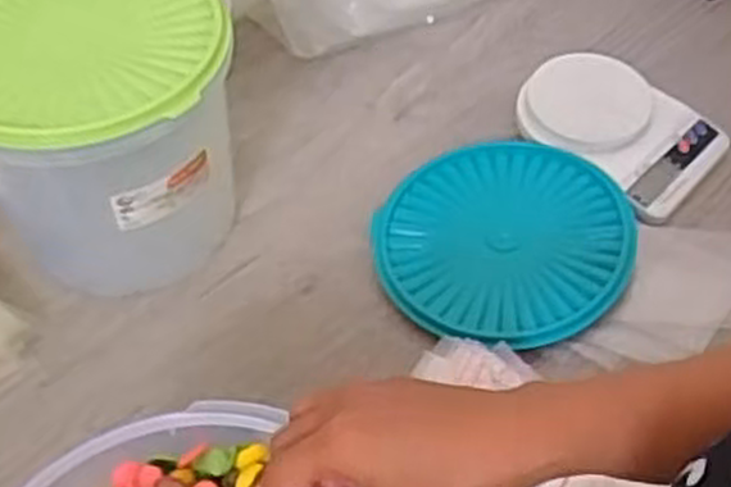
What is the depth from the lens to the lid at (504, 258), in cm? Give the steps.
Opposite edges: (368, 235), (639, 235)
Actual size parallel to the image plane ≈ 22.3 cm
Size in pixels = 639 − 368 = 271 px
Focal length ≈ 1000 px
Distance = focal length × actual size / size in pixels = 1000 × 22.3 / 271 = 82.3 cm
